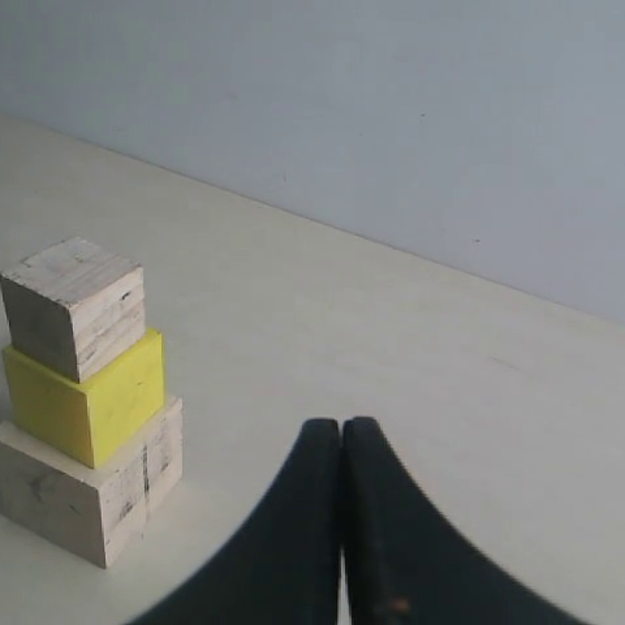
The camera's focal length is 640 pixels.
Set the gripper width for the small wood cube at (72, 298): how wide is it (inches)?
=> About 3.1 in across.
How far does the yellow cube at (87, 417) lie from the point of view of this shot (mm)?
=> It's about 342 mm away.
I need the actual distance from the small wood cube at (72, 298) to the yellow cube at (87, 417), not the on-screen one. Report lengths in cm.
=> It's about 6.9 cm.
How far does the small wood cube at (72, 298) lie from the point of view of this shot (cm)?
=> Its depth is about 31.4 cm.
